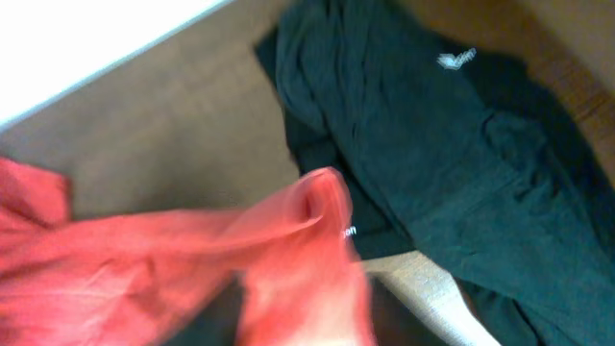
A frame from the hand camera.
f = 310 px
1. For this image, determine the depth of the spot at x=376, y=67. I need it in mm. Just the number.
385
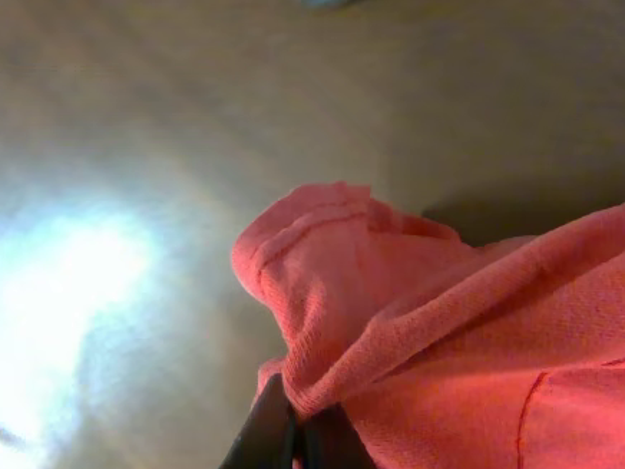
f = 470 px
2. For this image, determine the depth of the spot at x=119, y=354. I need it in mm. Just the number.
295
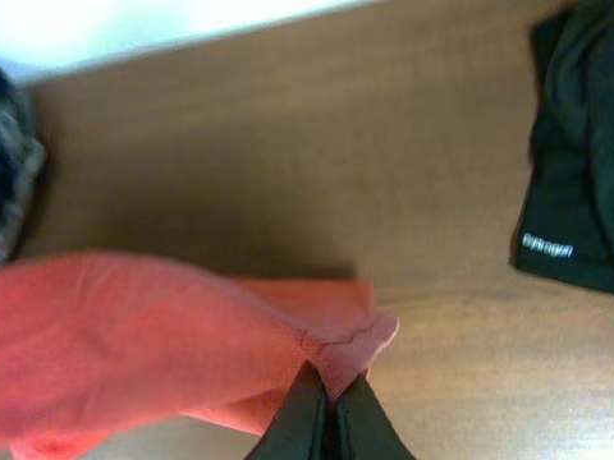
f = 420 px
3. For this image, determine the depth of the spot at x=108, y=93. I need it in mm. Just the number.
631
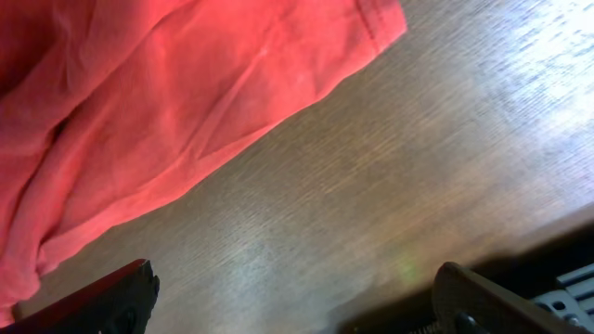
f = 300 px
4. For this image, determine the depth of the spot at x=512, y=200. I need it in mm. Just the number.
188
